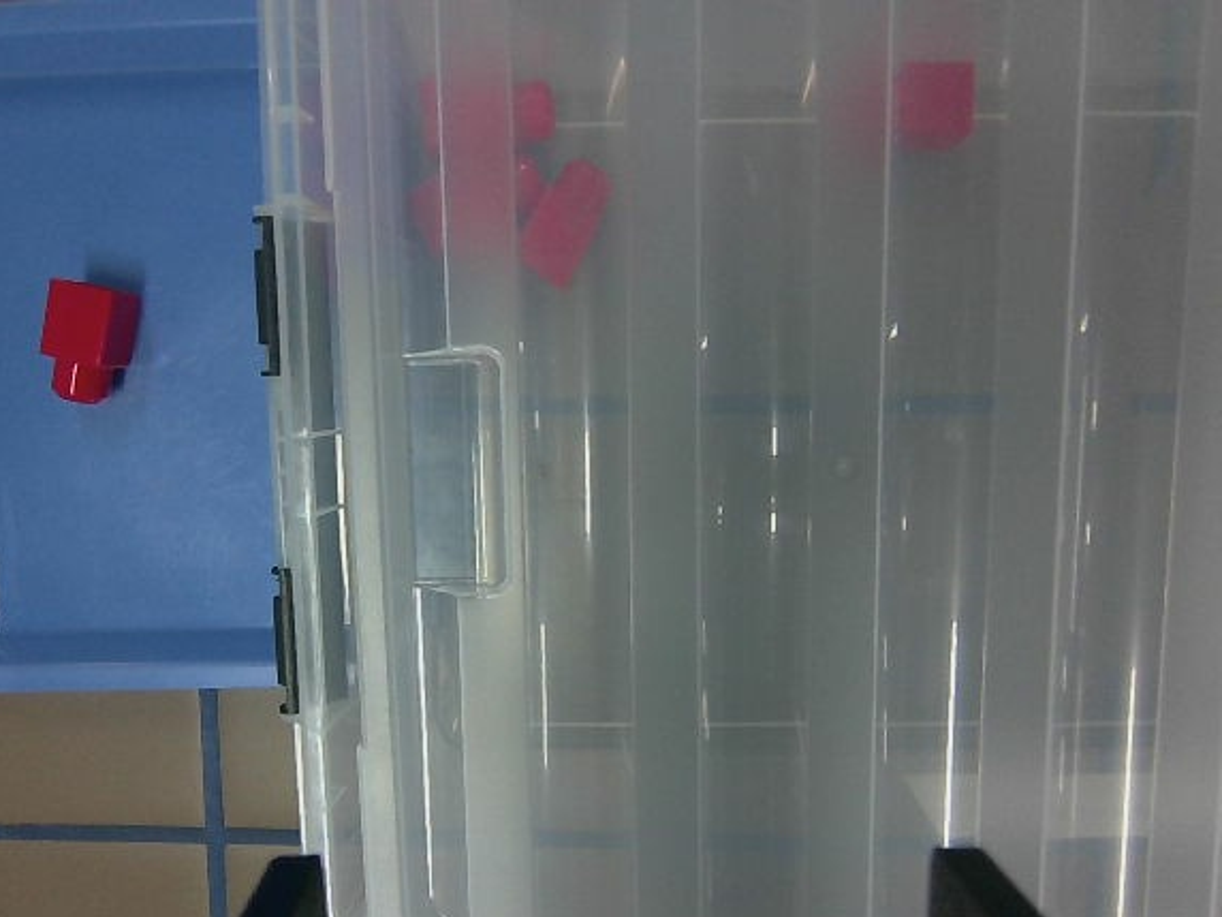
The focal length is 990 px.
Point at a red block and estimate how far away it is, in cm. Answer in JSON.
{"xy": [90, 319], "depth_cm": 46.5}
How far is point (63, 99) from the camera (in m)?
0.48
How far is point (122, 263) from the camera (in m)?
0.49
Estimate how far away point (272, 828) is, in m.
0.53
